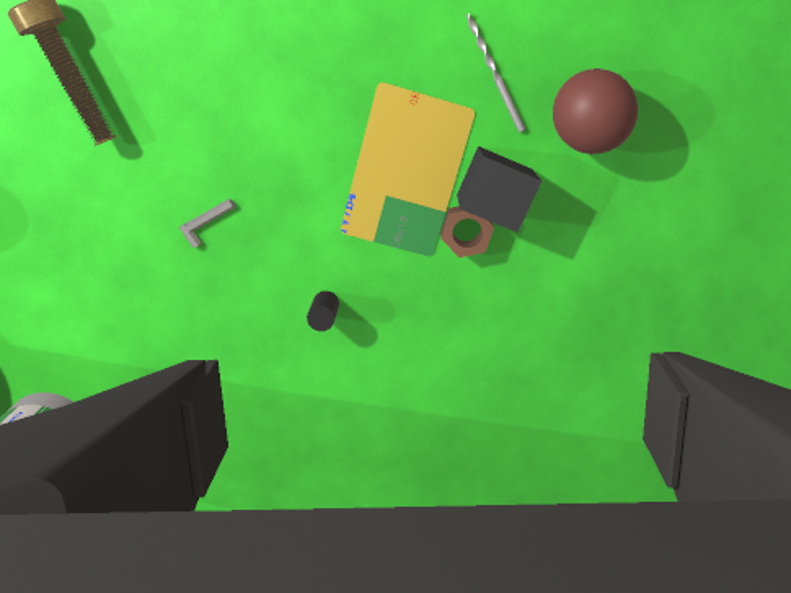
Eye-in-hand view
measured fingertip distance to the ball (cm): 25
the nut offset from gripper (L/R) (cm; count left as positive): -2
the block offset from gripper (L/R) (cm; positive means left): -3
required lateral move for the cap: left
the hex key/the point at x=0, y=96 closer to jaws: hex key
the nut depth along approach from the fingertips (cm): 27
